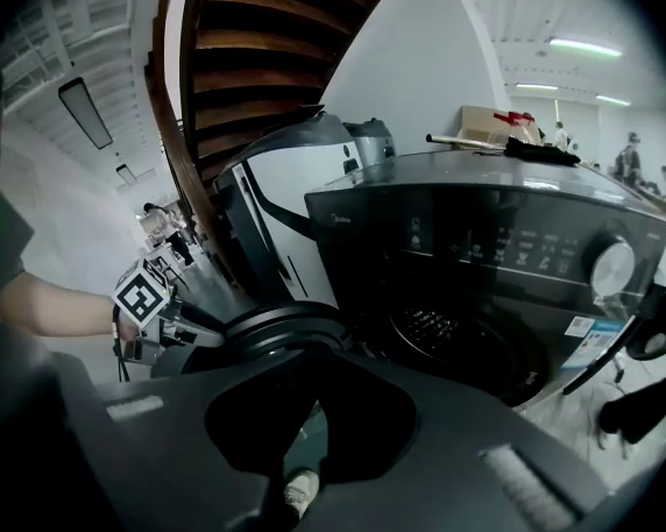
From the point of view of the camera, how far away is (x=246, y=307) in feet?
5.108

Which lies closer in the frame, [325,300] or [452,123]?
[325,300]

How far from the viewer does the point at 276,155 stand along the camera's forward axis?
0.505 meters

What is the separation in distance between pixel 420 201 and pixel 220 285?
247.6cm

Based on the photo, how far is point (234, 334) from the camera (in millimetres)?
293

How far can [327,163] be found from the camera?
55.6 centimetres

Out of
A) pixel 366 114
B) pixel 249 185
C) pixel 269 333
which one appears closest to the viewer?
pixel 269 333

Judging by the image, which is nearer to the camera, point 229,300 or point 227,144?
point 227,144

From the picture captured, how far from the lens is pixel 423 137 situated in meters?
1.139

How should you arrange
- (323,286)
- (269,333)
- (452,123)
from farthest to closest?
(452,123) > (323,286) > (269,333)

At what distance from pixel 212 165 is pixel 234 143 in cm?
29.3

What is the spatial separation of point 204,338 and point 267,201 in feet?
1.739

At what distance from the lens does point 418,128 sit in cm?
111.1

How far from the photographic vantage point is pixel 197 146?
937 mm

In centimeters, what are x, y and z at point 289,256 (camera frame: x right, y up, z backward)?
(-18.5, 4.0, -73.2)

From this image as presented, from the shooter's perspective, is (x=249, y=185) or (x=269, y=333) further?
(x=249, y=185)

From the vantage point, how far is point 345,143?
2.049 feet

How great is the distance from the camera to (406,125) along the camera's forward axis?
1137 millimetres

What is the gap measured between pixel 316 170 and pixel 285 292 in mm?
640

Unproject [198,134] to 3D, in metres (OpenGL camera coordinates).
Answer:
(-0.952, 0.947, -0.879)

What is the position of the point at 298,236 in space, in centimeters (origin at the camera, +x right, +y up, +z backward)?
(-13.0, 11.1, -65.5)

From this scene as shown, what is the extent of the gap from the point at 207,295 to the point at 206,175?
149.1 centimetres

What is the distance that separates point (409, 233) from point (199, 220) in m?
1.659
